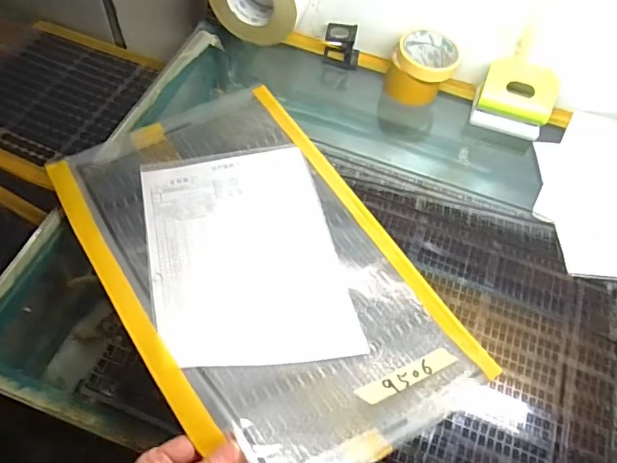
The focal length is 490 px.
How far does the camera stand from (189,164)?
65.6 cm

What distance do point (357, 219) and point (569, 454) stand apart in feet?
1.100

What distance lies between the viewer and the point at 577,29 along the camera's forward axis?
3.314ft

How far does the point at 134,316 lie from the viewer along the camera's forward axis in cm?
47.8

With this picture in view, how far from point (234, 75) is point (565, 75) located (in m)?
0.693

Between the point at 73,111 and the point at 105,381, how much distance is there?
0.680 meters

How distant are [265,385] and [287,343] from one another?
6.7cm

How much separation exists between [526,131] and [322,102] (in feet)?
1.102

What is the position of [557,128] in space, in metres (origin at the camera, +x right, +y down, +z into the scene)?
(0.378, -0.157, 0.756)

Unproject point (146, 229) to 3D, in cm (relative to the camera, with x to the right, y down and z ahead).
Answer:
(-19.5, -0.3, 59.0)

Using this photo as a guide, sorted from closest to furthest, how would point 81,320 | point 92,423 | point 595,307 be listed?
point 92,423 < point 595,307 < point 81,320

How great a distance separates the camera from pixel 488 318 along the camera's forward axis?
573mm

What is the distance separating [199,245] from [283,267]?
104mm

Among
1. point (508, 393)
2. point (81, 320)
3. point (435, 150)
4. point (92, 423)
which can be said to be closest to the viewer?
point (92, 423)

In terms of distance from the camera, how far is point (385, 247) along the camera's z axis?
0.604m

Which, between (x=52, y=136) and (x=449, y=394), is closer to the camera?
(x=449, y=394)

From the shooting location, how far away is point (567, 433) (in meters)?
0.513

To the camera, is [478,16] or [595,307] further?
[478,16]

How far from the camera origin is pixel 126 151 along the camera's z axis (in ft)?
2.172

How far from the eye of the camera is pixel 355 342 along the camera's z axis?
527mm

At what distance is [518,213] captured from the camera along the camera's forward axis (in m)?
0.660

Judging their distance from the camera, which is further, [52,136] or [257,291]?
[52,136]

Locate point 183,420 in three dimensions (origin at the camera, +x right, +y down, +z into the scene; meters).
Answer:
(-0.102, 0.154, 0.399)
